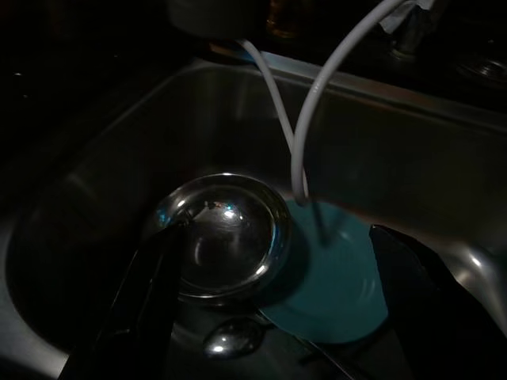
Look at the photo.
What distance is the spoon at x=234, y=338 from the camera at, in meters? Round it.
Roughly 0.37 meters
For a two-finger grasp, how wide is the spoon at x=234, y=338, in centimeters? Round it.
Roughly 4 centimeters
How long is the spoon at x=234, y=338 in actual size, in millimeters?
Roughly 74 millimeters
